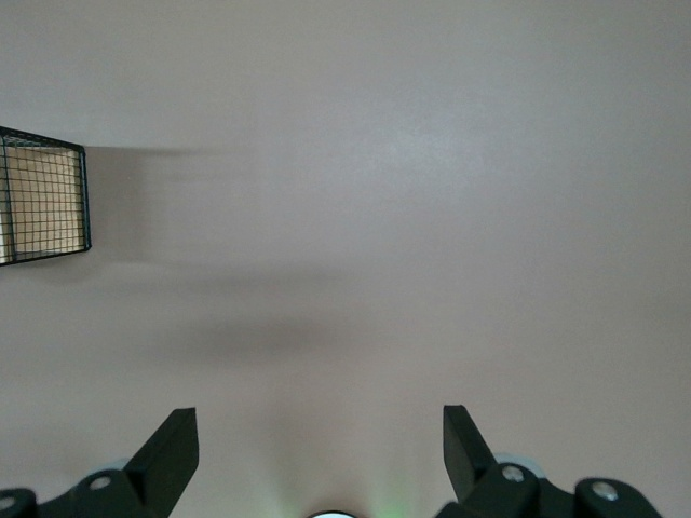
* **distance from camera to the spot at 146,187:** 62.6 cm
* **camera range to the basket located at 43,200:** 58.8 cm
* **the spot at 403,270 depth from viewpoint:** 63.8 cm
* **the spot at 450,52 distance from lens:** 59.4 cm
